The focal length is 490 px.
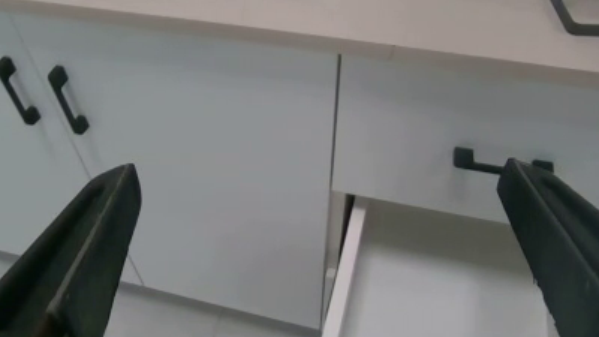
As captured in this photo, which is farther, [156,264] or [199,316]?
[199,316]

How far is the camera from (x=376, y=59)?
18.76 inches

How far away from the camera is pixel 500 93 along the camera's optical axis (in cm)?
48.9

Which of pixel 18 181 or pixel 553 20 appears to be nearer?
pixel 553 20

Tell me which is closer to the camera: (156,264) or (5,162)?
(5,162)

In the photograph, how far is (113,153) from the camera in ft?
2.284

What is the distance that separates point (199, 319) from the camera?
106.1 cm

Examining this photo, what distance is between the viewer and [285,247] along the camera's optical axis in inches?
30.46

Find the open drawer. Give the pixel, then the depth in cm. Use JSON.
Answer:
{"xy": [452, 330], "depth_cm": 72.2}

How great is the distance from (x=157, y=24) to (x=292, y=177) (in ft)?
0.835

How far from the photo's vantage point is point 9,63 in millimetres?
604

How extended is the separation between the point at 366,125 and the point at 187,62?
0.209 meters

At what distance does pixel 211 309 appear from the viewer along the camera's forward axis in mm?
1077

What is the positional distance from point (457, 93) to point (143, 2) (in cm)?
33.1

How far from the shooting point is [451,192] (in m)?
0.606

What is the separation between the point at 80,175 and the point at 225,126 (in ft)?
0.978

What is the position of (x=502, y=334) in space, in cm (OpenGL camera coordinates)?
(29.7, -24.6, -72.0)

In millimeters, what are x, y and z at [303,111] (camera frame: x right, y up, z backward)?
(1, 63, -564)
